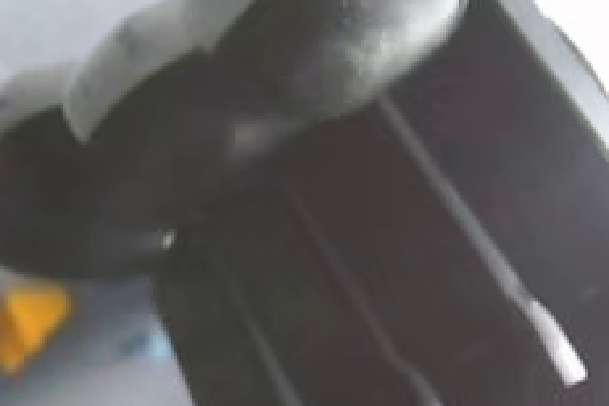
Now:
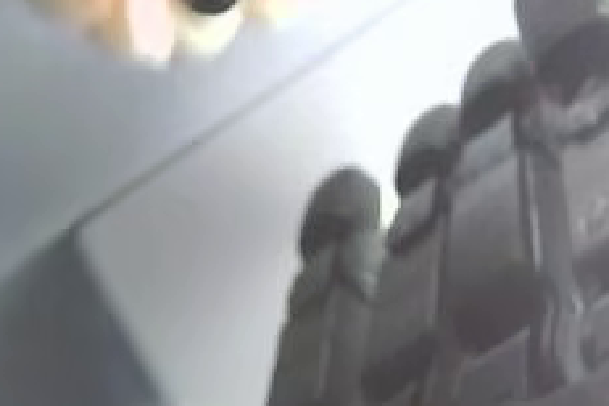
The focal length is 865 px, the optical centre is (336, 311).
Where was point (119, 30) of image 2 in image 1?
out of view
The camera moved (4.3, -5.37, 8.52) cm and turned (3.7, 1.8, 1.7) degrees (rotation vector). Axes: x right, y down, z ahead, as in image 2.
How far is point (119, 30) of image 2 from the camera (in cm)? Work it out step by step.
Match in image 1: out of view, so can't triangulate
Depth by eye: about 10.6 cm
